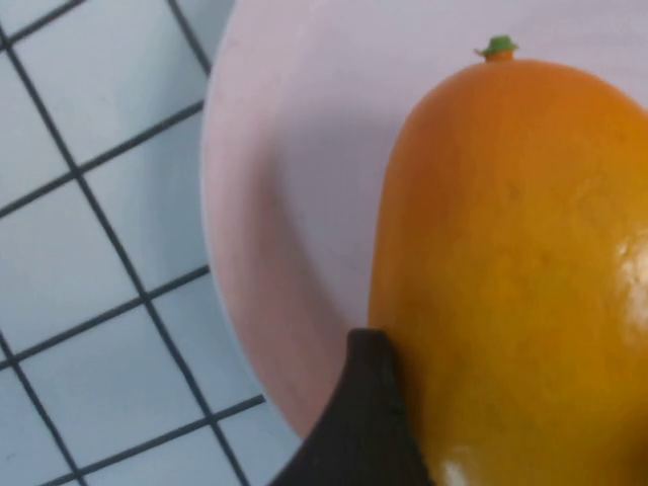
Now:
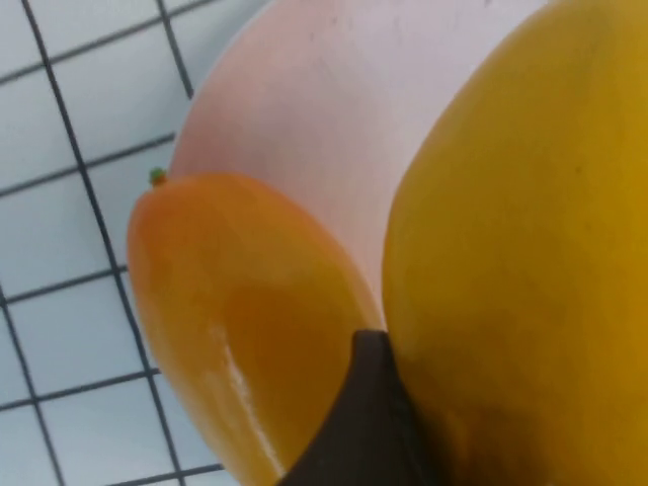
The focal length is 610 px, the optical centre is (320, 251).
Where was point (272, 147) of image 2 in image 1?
[311, 124]
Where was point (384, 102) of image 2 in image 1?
[446, 43]
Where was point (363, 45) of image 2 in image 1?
out of view
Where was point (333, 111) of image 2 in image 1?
[382, 66]
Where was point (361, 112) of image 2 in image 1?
[419, 61]
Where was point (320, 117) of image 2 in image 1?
[366, 76]
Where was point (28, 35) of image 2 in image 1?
out of view
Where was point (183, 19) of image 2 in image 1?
out of view
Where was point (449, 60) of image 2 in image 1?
out of view
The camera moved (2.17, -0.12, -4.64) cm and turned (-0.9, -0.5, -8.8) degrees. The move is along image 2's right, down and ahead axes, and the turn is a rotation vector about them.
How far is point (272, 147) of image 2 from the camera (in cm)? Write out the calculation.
In image 1: (311, 124)
Lens distortion: small
With the camera's turn undone = (311, 124) rotated by (0.9, 0.5, 8.8) degrees = (337, 115)
Disparity in x = 337 - 272 = 65 px
Pixels from centre = 337 - 320 = 17 px
Depth = (focal length * move right - pixels from centre * move ahead) / disparity = (610 * 2.17 - 17 * (-4.64)) / 65 = (1323.7 - (-78.88)) / 65 = 1402.58 / 65 = 21.6 cm
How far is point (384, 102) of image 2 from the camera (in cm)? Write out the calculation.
In image 1: (446, 43)
Lens distortion: small
With the camera's turn undone = (446, 43) rotated by (0.9, 0.5, 8.8) degrees = (484, 54)
Disparity in x = 484 - 384 = 100 px
Pixels from centre = 484 - 320 = 164 px
Depth = (focal length * move right - pixels from centre * move ahead) / disparity = (610 * 2.17 - 164 * (-4.64)) / 100 = (1323.7 - (-760.96)) / 100 = 2084.66 / 100 = 20.8 cm
